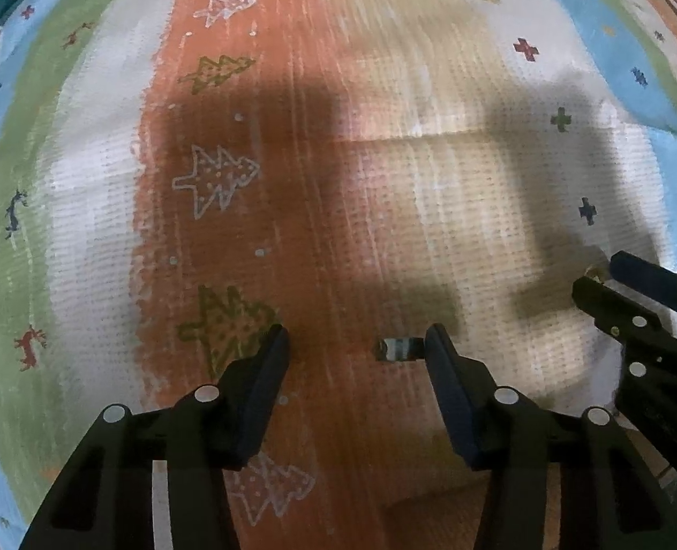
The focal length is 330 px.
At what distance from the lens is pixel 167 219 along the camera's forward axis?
0.13m

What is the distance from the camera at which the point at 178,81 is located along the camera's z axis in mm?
139

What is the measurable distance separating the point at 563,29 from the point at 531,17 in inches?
1.25

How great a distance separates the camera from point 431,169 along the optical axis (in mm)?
140

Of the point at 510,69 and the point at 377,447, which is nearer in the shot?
the point at 377,447

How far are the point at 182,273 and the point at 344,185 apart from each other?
3.09 inches

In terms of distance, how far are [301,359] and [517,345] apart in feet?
0.31

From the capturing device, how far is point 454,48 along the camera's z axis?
147 mm

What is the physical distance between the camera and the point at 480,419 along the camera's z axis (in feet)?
0.24

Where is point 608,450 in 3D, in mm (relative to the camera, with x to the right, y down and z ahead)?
(62, 43, 50)

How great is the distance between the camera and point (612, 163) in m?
0.14

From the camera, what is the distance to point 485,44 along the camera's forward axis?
5.86 inches

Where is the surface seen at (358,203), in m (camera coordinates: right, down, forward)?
(0.008, -0.030, 0.137)

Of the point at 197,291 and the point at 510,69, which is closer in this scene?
the point at 197,291

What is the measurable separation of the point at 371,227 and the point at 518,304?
76mm

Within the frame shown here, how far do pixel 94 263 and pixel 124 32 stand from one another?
164 millimetres

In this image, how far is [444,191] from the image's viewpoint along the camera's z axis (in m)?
0.14

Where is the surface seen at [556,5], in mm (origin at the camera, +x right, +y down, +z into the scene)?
(184, -227, 160)

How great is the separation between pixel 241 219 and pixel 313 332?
55mm

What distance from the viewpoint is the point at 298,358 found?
12.5 centimetres
